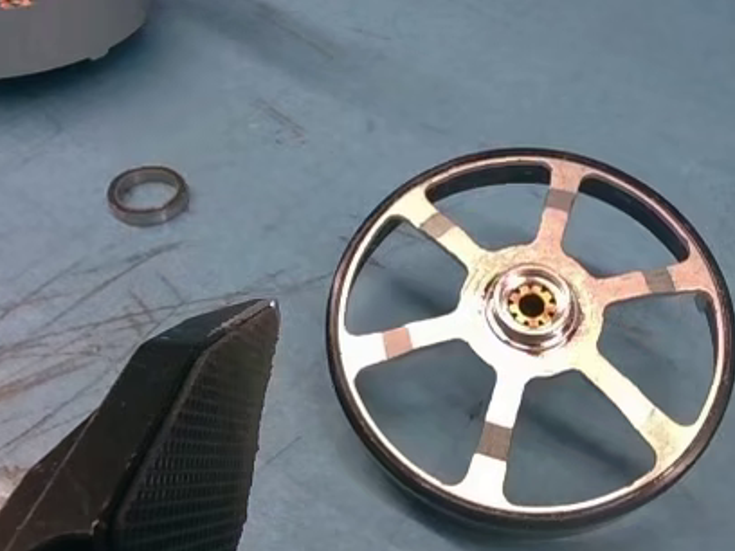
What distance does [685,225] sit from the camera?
0.147 m

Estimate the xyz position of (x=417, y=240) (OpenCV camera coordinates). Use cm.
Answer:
(1.4, -1.0, 19.4)

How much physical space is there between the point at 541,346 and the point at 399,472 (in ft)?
0.118

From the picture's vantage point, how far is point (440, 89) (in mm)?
244

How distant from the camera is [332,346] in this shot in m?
0.146

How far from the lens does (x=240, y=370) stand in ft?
0.295

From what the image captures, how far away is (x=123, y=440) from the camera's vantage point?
0.224ft

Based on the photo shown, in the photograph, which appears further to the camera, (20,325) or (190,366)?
(20,325)

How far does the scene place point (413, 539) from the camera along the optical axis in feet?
0.457

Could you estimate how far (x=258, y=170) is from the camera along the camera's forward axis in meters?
0.213

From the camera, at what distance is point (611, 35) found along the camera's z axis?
0.894 feet

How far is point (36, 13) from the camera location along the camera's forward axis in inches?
8.27

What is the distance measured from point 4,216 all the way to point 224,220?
0.056 m

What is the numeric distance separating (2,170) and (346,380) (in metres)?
0.127

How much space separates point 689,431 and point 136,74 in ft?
0.658

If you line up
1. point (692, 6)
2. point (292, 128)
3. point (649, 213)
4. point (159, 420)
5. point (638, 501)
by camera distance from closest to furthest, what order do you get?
point (159, 420) → point (638, 501) → point (649, 213) → point (292, 128) → point (692, 6)

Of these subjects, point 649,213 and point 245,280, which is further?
point 245,280

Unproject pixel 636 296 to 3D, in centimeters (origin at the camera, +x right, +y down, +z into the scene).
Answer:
(5.5, 0.4, 14.0)

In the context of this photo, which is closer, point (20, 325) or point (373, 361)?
point (373, 361)

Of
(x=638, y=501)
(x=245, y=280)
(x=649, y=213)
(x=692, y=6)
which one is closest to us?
(x=638, y=501)

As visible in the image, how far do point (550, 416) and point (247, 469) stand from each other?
3.32 inches

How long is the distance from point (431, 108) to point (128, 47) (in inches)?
4.21

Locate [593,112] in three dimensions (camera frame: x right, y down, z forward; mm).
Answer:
(78, -56, 237)
